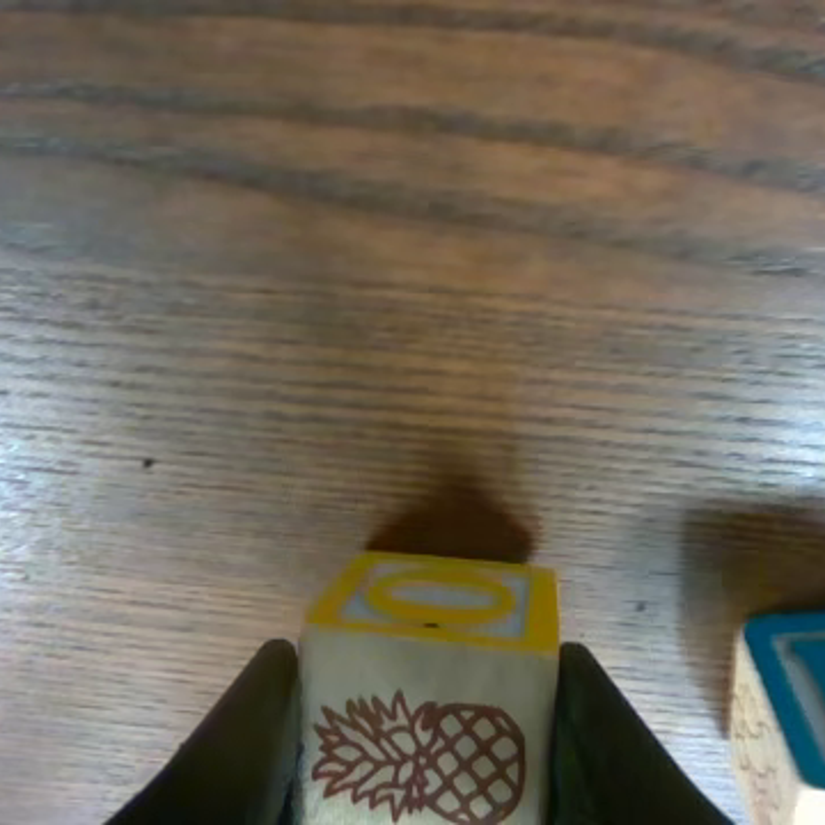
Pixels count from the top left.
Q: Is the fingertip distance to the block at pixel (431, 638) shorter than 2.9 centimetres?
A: yes
